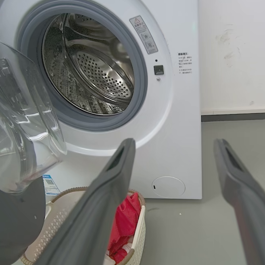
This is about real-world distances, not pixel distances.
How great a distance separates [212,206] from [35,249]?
0.54m

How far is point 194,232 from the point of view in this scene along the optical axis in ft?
1.99

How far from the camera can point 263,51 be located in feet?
2.83

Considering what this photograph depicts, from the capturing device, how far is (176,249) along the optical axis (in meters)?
0.58

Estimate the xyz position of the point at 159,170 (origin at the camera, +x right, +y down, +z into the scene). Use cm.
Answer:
(8.6, 12.2, 63.4)

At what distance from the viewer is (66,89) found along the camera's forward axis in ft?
2.41

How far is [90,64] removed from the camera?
904 millimetres

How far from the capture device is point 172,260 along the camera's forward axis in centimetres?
55.5

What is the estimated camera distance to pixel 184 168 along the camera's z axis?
605 mm

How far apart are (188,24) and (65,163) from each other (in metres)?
0.57

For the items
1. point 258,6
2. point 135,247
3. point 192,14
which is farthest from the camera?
point 258,6

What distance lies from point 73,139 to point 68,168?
123 mm

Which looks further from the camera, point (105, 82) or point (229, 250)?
point (105, 82)

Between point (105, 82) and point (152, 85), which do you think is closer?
point (152, 85)

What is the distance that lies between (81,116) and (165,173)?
319mm

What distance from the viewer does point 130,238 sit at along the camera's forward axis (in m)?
0.59

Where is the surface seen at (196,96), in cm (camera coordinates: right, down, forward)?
(15.5, -8.8, 46.6)

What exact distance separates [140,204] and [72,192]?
234 mm

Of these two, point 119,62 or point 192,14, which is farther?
point 119,62

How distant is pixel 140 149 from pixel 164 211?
10.56 inches

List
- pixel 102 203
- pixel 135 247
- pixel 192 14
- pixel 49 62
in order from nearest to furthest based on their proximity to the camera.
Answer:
pixel 102 203
pixel 192 14
pixel 135 247
pixel 49 62

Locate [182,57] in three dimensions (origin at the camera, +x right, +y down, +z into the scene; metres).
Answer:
(0.110, -0.166, 0.427)

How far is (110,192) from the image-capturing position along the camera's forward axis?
0.273ft
